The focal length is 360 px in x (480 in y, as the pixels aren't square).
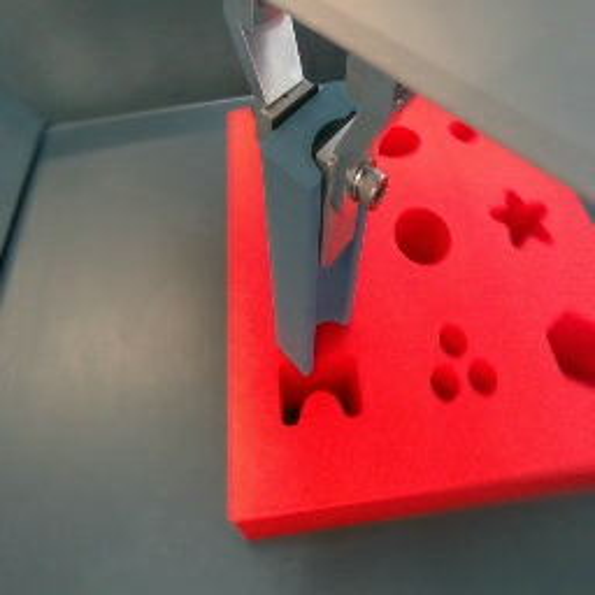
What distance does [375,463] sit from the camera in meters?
0.171

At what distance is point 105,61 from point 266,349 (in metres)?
0.282

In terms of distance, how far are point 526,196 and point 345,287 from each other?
5.83 inches

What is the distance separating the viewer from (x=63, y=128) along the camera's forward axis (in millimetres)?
363

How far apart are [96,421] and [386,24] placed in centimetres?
24.2

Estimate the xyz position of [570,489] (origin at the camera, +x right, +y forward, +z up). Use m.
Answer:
(0.154, 0.198, -0.079)

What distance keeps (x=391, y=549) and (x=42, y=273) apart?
0.962 feet

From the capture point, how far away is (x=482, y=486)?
0.557 feet

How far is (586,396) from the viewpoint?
7.06 inches

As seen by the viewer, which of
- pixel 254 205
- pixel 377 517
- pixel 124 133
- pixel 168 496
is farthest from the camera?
pixel 124 133

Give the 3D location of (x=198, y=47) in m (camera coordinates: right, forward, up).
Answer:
(-0.087, 0.339, 0.177)

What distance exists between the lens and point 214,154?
0.338 metres

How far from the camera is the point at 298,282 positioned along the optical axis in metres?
0.151

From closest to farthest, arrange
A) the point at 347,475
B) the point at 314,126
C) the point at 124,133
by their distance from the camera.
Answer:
the point at 314,126, the point at 347,475, the point at 124,133

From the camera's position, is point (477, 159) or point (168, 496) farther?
point (477, 159)

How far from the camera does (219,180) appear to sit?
32.3 centimetres

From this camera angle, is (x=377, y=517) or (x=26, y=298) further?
(x=26, y=298)

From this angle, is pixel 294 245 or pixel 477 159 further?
pixel 477 159

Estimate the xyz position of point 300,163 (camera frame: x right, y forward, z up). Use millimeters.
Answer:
(3, 119, 33)

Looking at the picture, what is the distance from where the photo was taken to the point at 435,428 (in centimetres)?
17.6

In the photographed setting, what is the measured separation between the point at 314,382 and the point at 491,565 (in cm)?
11.9

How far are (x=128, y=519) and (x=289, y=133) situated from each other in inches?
7.39

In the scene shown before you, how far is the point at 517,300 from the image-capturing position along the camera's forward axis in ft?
0.667
